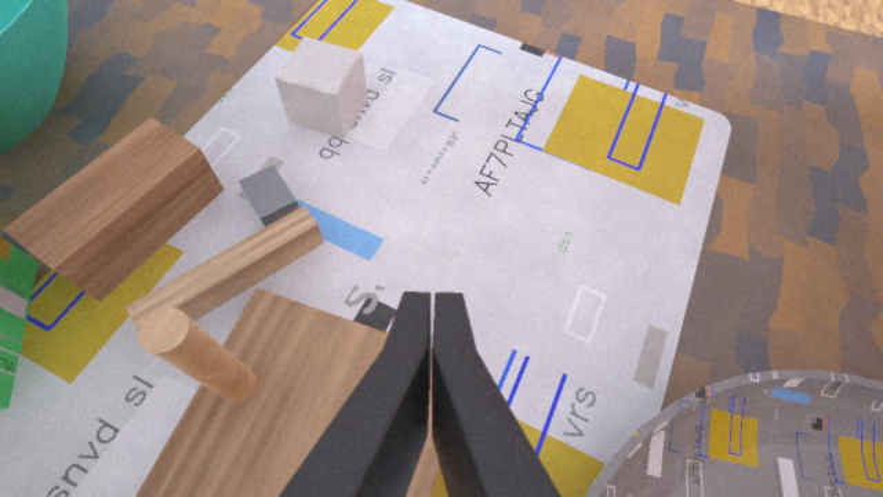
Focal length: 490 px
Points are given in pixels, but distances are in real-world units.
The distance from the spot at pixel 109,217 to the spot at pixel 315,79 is 111 mm.
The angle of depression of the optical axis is 61°.
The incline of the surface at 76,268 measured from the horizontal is 90°.
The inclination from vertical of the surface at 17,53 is 16°.
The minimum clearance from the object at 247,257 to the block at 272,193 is 7 mm.
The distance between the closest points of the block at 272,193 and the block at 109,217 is 12 mm.
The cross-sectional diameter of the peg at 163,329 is 13 mm.
